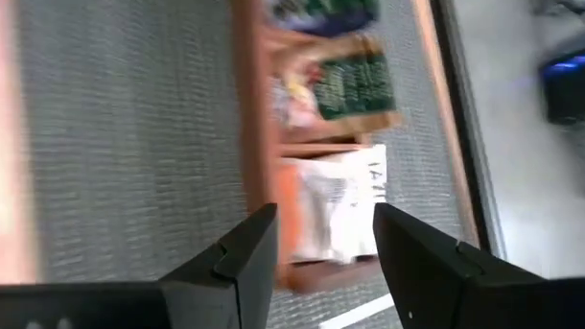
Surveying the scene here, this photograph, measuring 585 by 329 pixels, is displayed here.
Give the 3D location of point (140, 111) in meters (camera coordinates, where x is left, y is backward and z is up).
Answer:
(0.098, -0.201, 0.034)

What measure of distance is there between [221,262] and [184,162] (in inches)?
6.13

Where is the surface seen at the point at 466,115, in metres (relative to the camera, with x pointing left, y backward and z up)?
(-0.193, -0.337, 0.054)

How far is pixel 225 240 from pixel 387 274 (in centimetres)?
5.0

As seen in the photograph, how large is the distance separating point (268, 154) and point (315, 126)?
44mm

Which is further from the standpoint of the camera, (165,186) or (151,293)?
(165,186)

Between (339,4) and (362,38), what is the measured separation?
2.9cm

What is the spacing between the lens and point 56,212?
0.173m

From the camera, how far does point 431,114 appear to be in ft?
1.083

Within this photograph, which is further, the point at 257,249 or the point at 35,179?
the point at 35,179

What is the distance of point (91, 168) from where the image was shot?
7.24 inches

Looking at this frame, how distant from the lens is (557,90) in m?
2.066

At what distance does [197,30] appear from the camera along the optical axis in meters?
0.228

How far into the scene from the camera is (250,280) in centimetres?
6.9

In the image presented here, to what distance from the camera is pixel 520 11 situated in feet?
7.297

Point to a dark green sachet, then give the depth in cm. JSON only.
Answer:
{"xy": [359, 80], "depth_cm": 20.9}

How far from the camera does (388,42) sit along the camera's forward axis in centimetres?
32.0

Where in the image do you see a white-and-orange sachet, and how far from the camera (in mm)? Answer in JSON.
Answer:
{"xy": [339, 204], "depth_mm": 203}

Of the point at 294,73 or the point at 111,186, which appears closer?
the point at 111,186
